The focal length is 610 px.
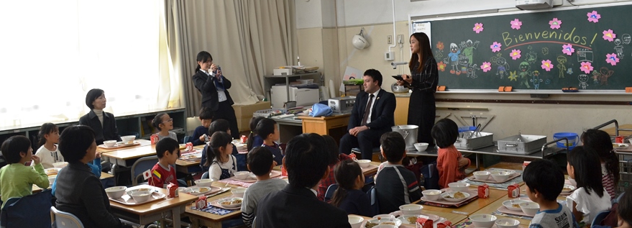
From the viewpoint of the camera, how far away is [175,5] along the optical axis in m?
7.97

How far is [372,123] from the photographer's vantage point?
20.7 ft

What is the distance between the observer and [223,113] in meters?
7.34

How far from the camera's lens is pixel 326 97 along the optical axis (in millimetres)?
9120

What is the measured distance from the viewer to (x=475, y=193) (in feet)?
12.0

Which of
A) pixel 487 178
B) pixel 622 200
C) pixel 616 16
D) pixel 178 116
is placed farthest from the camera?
pixel 178 116

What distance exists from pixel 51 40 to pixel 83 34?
0.38 meters

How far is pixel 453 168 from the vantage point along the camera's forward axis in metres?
4.34

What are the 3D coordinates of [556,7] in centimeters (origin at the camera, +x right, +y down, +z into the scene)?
(270, -119, 687)

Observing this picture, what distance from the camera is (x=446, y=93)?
26.1 feet

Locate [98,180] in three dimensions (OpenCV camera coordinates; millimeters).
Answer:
(-1193, 366, 3351)

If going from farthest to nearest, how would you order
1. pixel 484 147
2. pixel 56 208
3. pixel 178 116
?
pixel 178 116, pixel 484 147, pixel 56 208

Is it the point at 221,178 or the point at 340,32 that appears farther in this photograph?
the point at 340,32

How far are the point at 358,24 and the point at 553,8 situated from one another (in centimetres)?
284

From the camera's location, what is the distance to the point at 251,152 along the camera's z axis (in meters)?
3.66

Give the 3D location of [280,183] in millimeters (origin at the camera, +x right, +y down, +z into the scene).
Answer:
(-205, 401, 3553)

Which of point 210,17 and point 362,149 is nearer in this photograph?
point 362,149

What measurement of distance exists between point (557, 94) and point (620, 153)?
273 centimetres

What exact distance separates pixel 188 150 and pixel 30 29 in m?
2.56

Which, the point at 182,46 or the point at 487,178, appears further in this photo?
the point at 182,46

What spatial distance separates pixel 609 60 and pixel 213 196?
15.7ft

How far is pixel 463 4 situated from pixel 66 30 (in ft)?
15.7

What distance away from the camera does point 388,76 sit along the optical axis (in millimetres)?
8529
